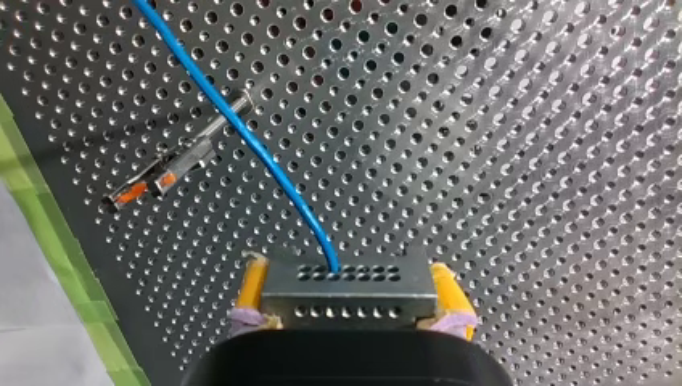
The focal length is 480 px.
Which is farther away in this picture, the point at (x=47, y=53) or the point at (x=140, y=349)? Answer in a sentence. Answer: The point at (x=140, y=349) is more distant.
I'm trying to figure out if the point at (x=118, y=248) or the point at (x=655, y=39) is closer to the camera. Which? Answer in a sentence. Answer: Pretty sure it's the point at (x=655, y=39).
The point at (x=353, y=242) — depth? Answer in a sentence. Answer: It's roughly 41.3 centimetres from the lens.
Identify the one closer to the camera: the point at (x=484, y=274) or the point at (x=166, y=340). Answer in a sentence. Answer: The point at (x=484, y=274) is closest.
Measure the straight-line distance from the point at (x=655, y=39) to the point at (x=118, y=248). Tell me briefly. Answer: Best guess: 45.5 centimetres.
